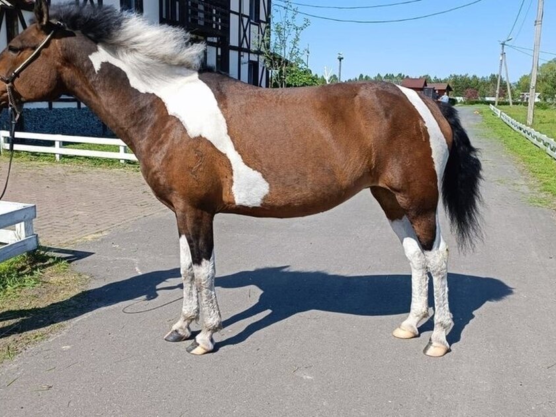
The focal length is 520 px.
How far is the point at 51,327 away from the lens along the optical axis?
3.94 meters

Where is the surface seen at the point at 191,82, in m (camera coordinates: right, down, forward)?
(-0.60, -0.88, 3.59)

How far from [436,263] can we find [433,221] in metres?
0.31

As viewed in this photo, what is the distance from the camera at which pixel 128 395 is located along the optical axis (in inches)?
120

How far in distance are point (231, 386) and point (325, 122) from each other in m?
1.82

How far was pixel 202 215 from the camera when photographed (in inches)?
138

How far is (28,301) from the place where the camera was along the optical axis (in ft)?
14.5

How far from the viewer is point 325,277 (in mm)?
5217

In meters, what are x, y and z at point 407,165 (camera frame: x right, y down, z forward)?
(0.90, -0.30, 3.58)

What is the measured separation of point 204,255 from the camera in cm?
357

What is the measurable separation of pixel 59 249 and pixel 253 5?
23557mm

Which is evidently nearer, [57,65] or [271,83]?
[57,65]

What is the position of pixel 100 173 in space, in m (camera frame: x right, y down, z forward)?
(-4.02, -0.79, 11.76)

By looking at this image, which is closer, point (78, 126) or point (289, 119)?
point (289, 119)

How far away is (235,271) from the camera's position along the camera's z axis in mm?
5404

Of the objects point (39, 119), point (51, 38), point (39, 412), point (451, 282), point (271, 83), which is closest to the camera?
point (39, 412)

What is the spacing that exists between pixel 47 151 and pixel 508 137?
64.0 ft

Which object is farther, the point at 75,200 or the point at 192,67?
the point at 75,200

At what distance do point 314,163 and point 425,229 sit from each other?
3.11ft

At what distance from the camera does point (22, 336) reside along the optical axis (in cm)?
377

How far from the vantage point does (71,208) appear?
8224 mm

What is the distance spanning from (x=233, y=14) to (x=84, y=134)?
10.6 metres

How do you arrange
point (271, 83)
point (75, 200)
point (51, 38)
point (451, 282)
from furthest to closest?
point (271, 83) > point (75, 200) > point (451, 282) > point (51, 38)
